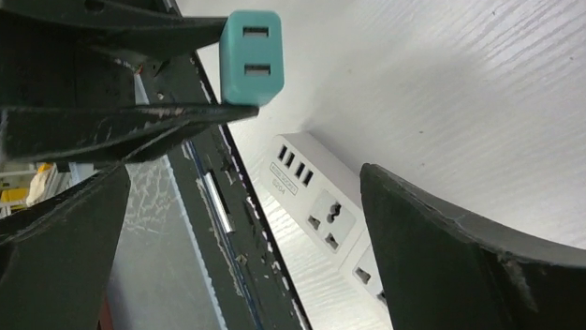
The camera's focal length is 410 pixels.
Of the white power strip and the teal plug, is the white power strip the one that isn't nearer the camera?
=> Yes.
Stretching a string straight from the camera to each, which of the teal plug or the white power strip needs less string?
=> The teal plug.
